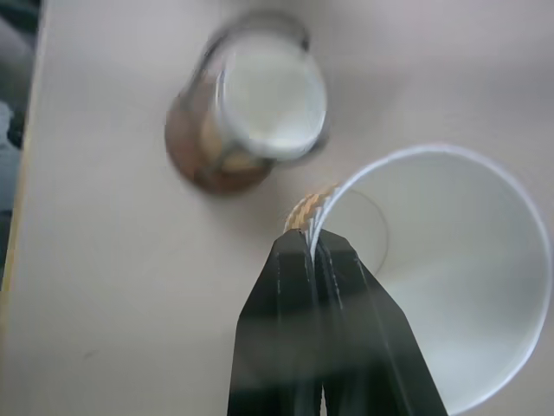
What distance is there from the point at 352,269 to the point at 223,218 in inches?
9.60

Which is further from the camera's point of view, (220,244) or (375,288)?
(220,244)

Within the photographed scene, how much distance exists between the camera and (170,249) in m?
0.290

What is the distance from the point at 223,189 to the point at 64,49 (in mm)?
168

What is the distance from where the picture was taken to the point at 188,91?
0.298 metres

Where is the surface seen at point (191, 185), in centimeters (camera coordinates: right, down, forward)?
(-7.0, -1.9, 29.7)

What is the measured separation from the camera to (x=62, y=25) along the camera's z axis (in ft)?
0.879

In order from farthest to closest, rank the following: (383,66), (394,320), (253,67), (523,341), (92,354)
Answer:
(383,66)
(92,354)
(253,67)
(523,341)
(394,320)

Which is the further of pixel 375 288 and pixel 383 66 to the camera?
pixel 383 66

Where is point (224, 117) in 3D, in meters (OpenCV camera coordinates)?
(-0.029, -0.054, 0.204)

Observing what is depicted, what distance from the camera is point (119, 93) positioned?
0.280m

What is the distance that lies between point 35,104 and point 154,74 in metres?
0.094

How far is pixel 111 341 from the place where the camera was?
269mm

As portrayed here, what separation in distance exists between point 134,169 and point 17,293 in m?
0.125

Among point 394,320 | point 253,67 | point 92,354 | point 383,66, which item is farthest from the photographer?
point 383,66

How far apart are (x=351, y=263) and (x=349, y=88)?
32.7cm

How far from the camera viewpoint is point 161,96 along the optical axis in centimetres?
29.1

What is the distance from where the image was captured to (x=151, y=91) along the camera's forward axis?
0.288 metres

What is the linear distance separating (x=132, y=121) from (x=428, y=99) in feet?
1.095

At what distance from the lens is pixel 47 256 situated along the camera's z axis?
0.841 ft

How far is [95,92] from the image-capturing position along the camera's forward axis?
27.5 cm

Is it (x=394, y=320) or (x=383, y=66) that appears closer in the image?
(x=394, y=320)

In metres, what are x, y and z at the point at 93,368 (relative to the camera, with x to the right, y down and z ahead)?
(-0.140, 0.126, 0.264)
